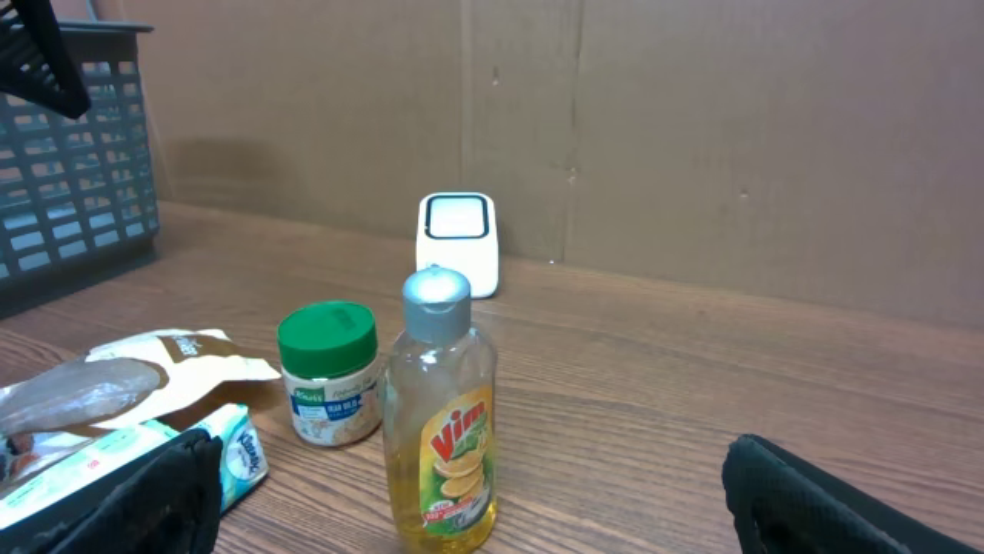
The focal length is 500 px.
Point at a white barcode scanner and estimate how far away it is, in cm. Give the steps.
Pixel: (455, 222)
Edges: (417, 245), (497, 245)
Span in the image = 497 - 417 = 80 px
True span ≈ 8.8 cm
Distance from the camera = focal length * true span / span in the image = 500 * 8.8 / 80 = 55.0 cm
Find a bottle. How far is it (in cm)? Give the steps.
Pixel: (438, 393)
Edges: (383, 409), (492, 409)
Span in the image = 492 - 383 = 109 px
True span ≈ 5.4 cm
Distance from the camera = focal length * true span / span in the image = 500 * 5.4 / 109 = 24.8 cm
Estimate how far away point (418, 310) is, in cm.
21.8
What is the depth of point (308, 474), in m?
0.33
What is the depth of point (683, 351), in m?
0.47
